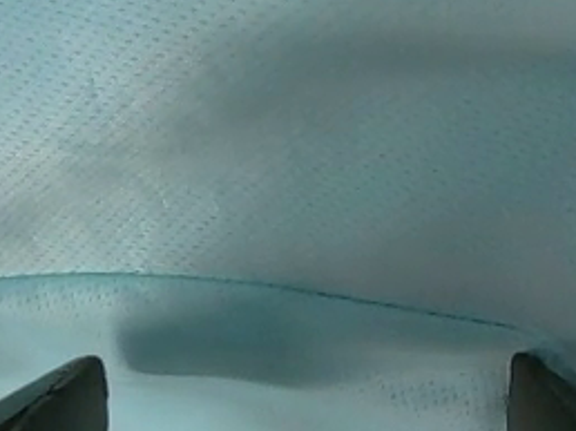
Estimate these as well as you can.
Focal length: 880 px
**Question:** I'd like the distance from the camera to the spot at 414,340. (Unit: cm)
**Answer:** 14.0 cm

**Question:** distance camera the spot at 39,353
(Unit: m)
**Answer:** 0.162 m

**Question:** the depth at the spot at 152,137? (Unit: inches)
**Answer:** 5.4 in

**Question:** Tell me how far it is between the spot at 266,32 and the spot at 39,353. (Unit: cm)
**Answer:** 7.6 cm

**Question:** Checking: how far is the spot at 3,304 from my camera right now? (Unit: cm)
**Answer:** 16.0 cm

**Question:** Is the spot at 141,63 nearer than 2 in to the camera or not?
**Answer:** no

